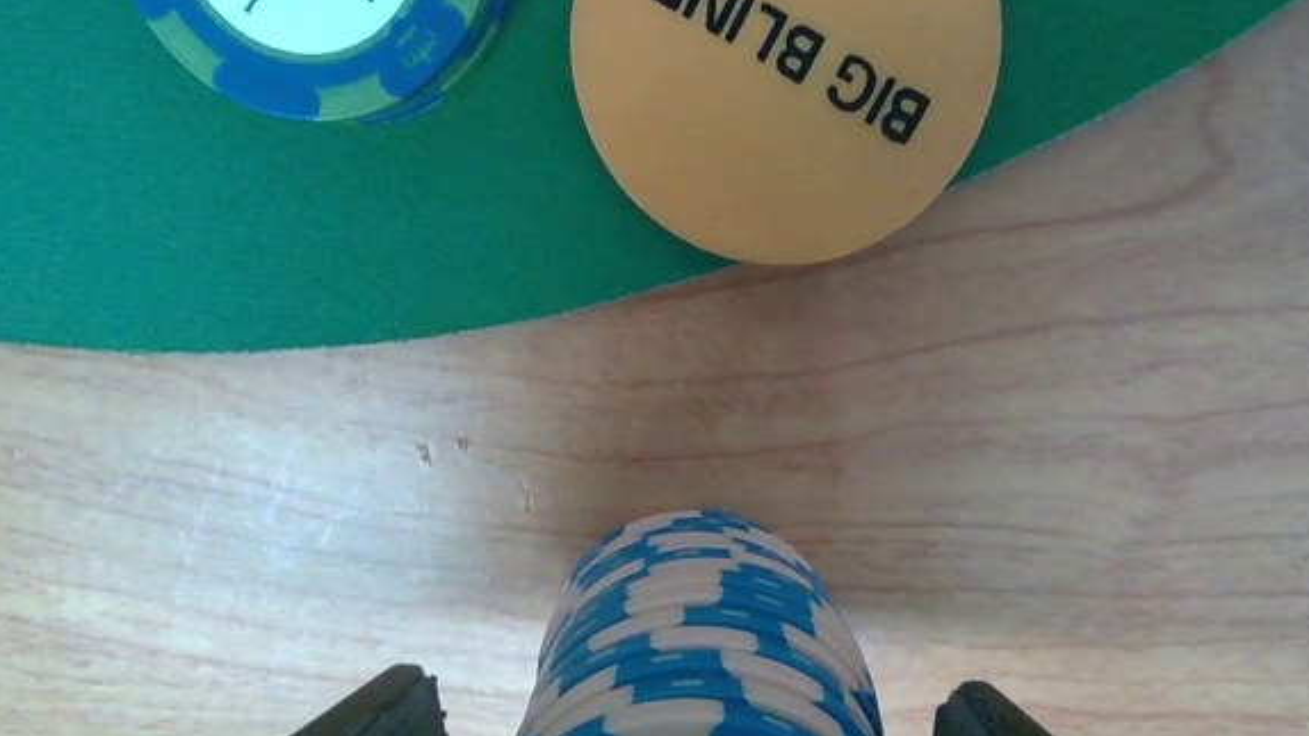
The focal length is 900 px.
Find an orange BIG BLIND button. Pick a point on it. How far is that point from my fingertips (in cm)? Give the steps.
Where the fingertips would meet: pixel (697, 727), depth ≈ 9.5 cm
Orange BIG BLIND button: pixel (785, 30), depth ≈ 10.0 cm
Forward = object depth - fingertip depth = 10.0 - 9.5 = 0.5 cm
Right of the fingertips ≈ 1.0 cm
Down from the fingertips ≈ -7.7 cm
Total distance = √(forward² + right² + down²) = √(0.5² + 1.0² + (-7.7)²) = 7.8 cm
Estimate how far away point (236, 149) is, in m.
0.107
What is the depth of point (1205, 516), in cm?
12.2
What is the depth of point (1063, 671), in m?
0.128
